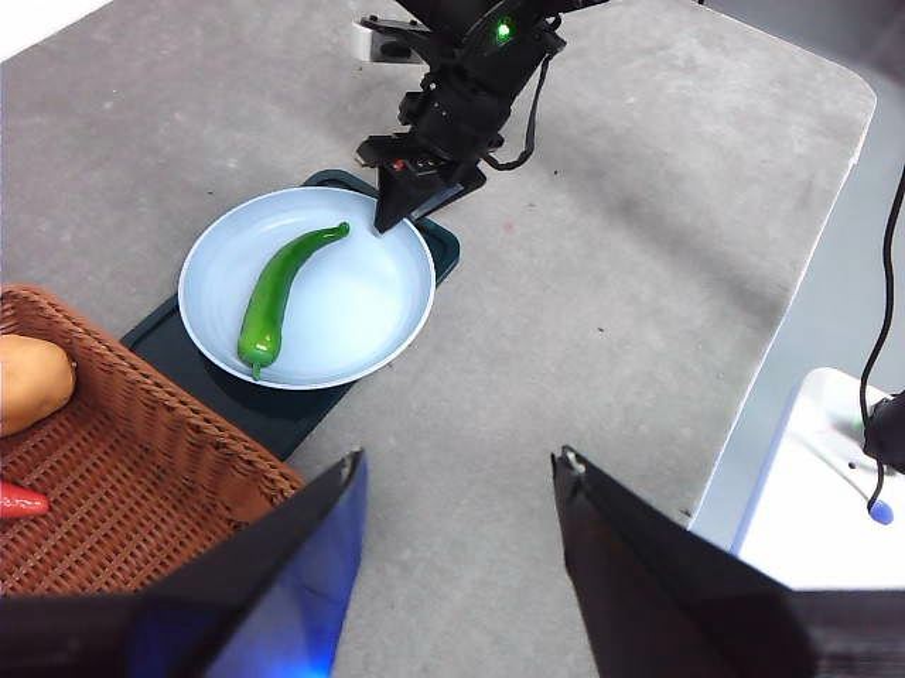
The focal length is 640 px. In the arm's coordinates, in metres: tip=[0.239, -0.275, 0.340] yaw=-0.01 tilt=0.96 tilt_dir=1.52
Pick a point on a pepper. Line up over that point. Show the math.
Pepper: pixel (284, 290)
Spot straight below the gripper: (437, 677)
Gap right in the picture ≈ -0.128 m
Gap up in the picture ≈ 0.274 m
Picture right, in the arm's axes = (cos(yaw), sin(yaw)) = (cos(-0.01), sin(-0.01)) = (1.000, -0.010)
Picture up, in the arm's axes = (-sin(yaw), cos(yaw)) = (0.010, 1.000)
Move = gap right × picture right + gap up × picture up = -0.128 × (1.000, -0.010) + 0.274 × (0.010, 1.000) = (-0.125, 0.275) m
Target = tip + move = (0.239, -0.275) + (-0.125, 0.275) = (0.114, 0.000) m
Distance to move = √((-0.125)² + 0.275²) = 0.302 m
Lined up before the move (within 0.02 m)? 0.302 ≥ 0.02, so no
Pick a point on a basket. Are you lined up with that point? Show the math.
Basket: pixel (129, 482)
Spot straight below the gripper: (437, 677)
Gap right in the picture ≈ -0.209 m
Gap up in the picture ≈ 0.114 m
Picture right, in the arm's axes = (cos(yaw), sin(yaw)) = (cos(-0.01), sin(-0.01)) = (1.000, -0.010)
Picture up, in the arm's axes = (-sin(yaw), cos(yaw)) = (0.010, 1.000)
Move = gap right × picture right + gap up × picture up = -0.209 × (1.000, -0.010) + 0.114 × (0.010, 1.000) = (-0.208, 0.116) m
Target = tip + move = (0.239, -0.275) + (-0.208, 0.116) = (0.031, -0.159) m
Distance to move = √((-0.208)² + 0.116²) = 0.238 m
Lined up (within 0.02 m)? 0.238 ≥ 0.02, so no
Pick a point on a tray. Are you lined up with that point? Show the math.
Tray: pixel (262, 410)
Spot straight below the gripper: (437, 677)
Gap right in the picture ≈ -0.134 m
Gap up in the picture ≈ 0.176 m
Picture right, in the arm's axes = (cos(yaw), sin(yaw)) = (cos(-0.01), sin(-0.01)) = (1.000, -0.010)
Picture up, in the arm's axes = (-sin(yaw), cos(yaw)) = (0.010, 1.000)
Move = gap right × picture right + gap up × picture up = -0.134 × (1.000, -0.010) + 0.176 × (0.010, 1.000) = (-0.132, 0.177) m
Target = tip + move = (0.239, -0.275) + (-0.132, 0.177) = (0.107, -0.098) m
Distance to move = √((-0.132)² + 0.177²) = 0.221 m
Lined up (within 0.02 m)? 0.221 ≥ 0.02, so no
